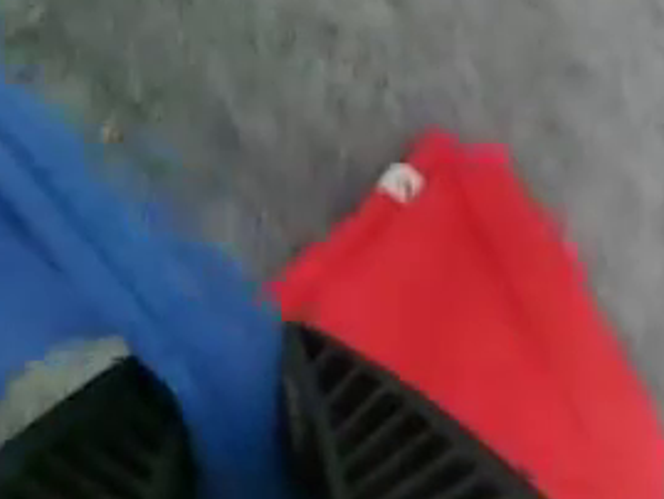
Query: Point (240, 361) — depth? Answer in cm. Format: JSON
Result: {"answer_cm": 12.4}
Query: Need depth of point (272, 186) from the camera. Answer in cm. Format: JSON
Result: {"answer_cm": 33.0}
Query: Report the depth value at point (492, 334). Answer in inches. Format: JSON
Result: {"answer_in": 14.2}
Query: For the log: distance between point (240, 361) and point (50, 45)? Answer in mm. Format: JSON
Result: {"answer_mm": 197}
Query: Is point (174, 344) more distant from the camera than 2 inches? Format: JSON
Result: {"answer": true}
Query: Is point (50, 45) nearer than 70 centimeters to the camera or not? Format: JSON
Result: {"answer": true}
